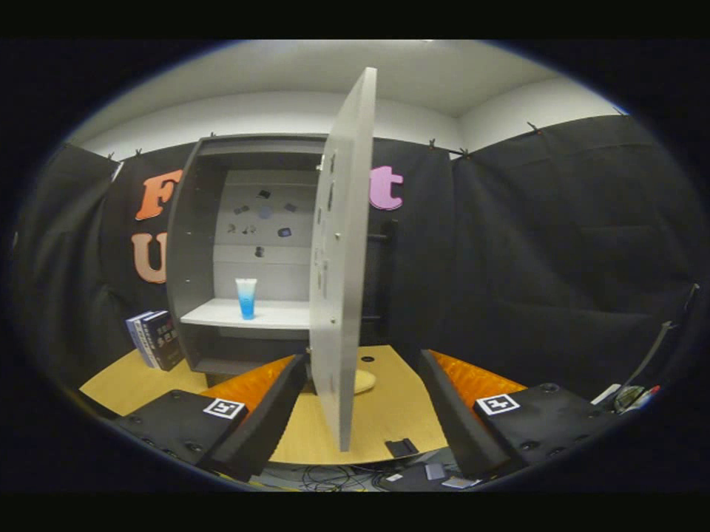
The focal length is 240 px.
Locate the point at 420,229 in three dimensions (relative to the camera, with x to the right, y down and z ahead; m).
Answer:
(0.327, -0.213, 1.175)

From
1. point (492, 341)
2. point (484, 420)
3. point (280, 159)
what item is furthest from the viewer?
point (492, 341)

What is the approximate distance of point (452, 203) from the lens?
1.200 metres

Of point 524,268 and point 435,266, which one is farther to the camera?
point 435,266

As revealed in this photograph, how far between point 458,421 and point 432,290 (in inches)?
46.78

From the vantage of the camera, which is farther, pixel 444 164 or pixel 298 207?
pixel 444 164

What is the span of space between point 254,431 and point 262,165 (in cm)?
87.8

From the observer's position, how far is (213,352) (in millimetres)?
670

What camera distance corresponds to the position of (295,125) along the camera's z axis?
1302mm

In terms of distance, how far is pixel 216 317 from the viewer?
564 millimetres

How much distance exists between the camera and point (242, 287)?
555 mm

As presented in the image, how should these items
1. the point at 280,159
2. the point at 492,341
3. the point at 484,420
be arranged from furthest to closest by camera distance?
the point at 492,341 > the point at 280,159 > the point at 484,420

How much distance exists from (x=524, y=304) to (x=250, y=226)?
45.79 inches

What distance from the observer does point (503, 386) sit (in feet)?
0.278

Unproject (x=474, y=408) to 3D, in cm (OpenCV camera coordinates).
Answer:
(4.7, 6.5, 7.1)

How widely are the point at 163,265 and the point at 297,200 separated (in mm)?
729

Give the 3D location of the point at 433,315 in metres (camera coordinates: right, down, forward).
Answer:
(0.416, 0.301, 1.209)

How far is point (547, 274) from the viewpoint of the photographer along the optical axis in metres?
0.768

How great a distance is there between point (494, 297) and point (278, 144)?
1138 millimetres

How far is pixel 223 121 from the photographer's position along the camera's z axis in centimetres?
118.2

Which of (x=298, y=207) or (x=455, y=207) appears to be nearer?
(x=298, y=207)

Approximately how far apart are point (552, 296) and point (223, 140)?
1.335m

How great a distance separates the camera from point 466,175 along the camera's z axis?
3.809ft
